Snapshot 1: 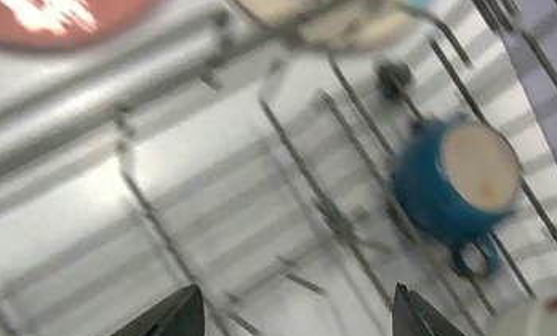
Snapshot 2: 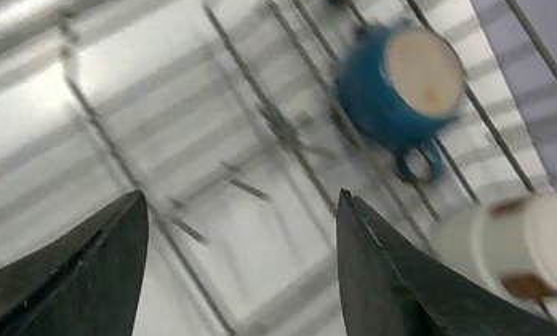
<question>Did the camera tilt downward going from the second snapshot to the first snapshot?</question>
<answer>no</answer>
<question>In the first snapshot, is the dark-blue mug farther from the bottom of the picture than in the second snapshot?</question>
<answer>no</answer>
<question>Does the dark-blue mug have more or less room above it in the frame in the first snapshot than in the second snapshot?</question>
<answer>more</answer>
